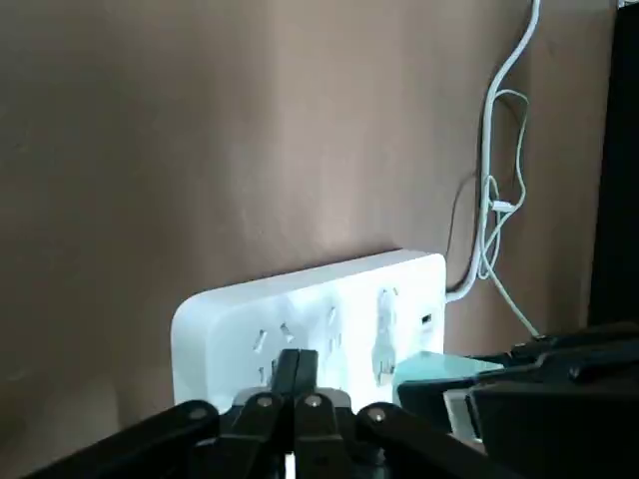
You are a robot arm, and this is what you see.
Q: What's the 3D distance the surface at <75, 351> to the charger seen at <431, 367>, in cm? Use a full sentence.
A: Going straight from the surface at <75, 351> to the charger seen at <431, 367> covers 14.7 cm.
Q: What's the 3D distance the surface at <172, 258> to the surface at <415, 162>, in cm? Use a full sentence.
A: Going straight from the surface at <172, 258> to the surface at <415, 162> covers 19.5 cm.
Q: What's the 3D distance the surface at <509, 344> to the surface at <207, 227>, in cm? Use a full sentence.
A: Going straight from the surface at <509, 344> to the surface at <207, 227> covers 46.8 cm.
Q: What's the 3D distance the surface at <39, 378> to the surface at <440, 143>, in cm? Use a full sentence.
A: Going straight from the surface at <39, 378> to the surface at <440, 143> covers 29.1 cm.
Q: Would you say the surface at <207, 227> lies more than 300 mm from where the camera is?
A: no
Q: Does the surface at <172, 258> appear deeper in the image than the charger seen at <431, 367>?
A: no
